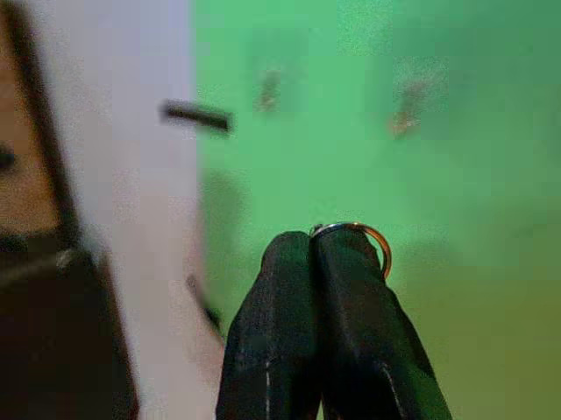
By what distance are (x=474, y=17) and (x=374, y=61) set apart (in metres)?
0.047

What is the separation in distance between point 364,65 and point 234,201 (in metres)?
0.163

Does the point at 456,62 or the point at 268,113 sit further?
the point at 268,113

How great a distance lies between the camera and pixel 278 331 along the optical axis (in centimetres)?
5.9

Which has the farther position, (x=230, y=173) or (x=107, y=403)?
(x=107, y=403)

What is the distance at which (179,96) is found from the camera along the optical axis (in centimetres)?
32.1

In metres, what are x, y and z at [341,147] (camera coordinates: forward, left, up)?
(0.209, -0.036, 0.035)

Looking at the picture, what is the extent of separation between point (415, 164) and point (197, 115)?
19.9cm

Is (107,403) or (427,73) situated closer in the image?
(427,73)

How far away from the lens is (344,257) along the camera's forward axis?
0.254 feet

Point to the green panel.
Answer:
(457, 176)

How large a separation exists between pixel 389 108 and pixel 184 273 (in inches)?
12.66

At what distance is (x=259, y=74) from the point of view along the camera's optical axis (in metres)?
0.239

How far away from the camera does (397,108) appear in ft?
0.581

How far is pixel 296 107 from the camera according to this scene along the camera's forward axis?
0.223m

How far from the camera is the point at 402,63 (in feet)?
0.556

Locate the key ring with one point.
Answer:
[373, 240]

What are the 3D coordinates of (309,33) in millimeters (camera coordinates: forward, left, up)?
(202, -17, 99)

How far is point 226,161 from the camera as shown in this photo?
0.974 feet
